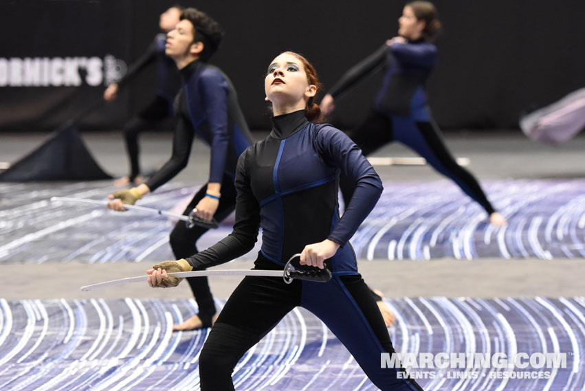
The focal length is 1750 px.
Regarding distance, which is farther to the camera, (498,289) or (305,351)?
(498,289)

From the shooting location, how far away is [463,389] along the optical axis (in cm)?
707

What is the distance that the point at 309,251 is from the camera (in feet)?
17.1

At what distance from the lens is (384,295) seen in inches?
393

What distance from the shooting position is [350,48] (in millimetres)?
29641

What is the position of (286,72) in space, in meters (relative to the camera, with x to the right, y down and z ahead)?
(-0.02, -0.41, 5.79)

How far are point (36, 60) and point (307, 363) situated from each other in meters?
22.0

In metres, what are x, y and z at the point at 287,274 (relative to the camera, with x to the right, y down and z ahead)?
(-0.02, 0.25, 5.42)

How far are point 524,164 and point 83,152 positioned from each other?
6158 millimetres

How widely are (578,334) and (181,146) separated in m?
2.15

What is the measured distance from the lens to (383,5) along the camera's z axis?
2937 centimetres

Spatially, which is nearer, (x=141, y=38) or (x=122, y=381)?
(x=122, y=381)

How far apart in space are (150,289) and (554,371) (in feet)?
11.7

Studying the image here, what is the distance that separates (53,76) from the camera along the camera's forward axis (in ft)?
95.2

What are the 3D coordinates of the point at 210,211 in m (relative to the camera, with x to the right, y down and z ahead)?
(-0.38, 0.07, 8.20)

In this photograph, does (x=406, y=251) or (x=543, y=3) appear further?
(x=543, y=3)

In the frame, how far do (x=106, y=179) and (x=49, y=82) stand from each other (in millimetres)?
9707

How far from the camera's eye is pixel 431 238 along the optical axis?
1323 centimetres

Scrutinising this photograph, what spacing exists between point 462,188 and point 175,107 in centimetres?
529

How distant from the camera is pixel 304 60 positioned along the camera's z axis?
5930mm

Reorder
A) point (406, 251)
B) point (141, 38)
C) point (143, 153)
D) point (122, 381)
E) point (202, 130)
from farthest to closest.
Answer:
point (141, 38) > point (143, 153) > point (406, 251) > point (202, 130) > point (122, 381)

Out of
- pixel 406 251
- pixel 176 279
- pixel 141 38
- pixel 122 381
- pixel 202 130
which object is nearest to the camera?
pixel 176 279

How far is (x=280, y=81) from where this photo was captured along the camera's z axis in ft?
19.0
